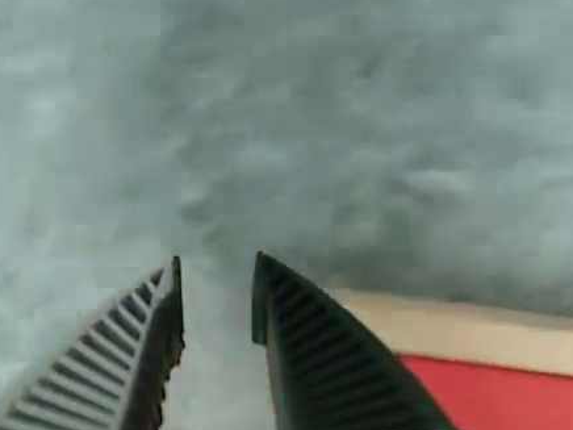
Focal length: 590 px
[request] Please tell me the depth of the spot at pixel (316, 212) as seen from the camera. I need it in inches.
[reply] 5.3in
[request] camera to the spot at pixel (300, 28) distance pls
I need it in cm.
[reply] 12.5cm
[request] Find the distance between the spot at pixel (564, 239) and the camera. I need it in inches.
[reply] 5.4in
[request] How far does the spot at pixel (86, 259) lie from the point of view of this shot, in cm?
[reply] 13.5cm
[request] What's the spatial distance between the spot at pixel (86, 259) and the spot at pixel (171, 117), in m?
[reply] 0.039m
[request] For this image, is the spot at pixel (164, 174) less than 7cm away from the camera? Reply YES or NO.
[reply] NO
